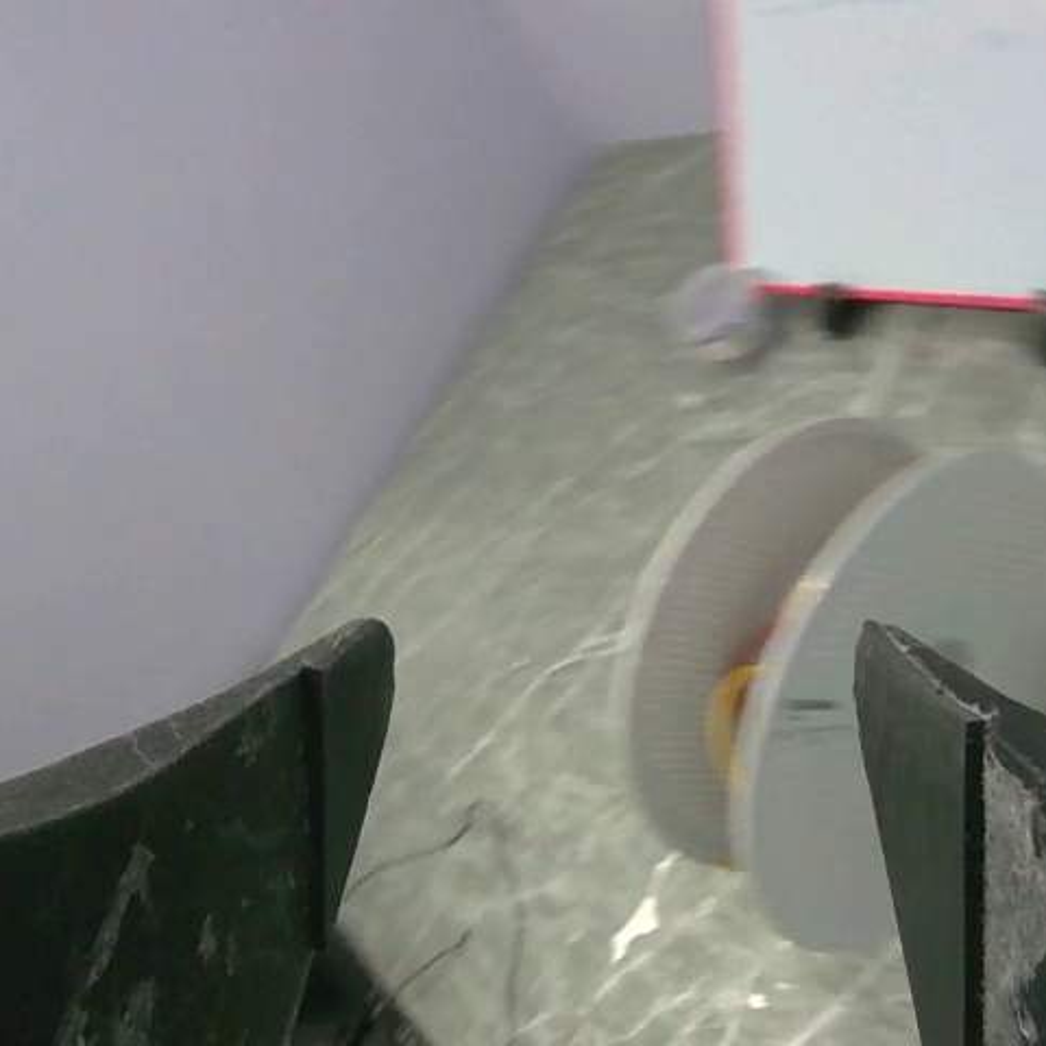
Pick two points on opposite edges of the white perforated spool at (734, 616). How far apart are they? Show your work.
True span ~ 16.4 cm
Opposite edges: (646, 812), (823, 421)
Span in pixels = sqrt((823 - 646)**2 + (812 - 421)**2) = 429 px
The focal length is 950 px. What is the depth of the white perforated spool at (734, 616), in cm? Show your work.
Depth = focal length * true span / span in pixels = 950 * 16.4 / 429 = 36.3 cm
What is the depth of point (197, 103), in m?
0.750
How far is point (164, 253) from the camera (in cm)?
75.7
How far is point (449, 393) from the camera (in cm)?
90.6
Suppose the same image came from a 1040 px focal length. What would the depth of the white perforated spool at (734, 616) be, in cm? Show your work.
Depth = focal length * true span / span in pixels = 1040 * 16.4 / 429 = 39.8 cm
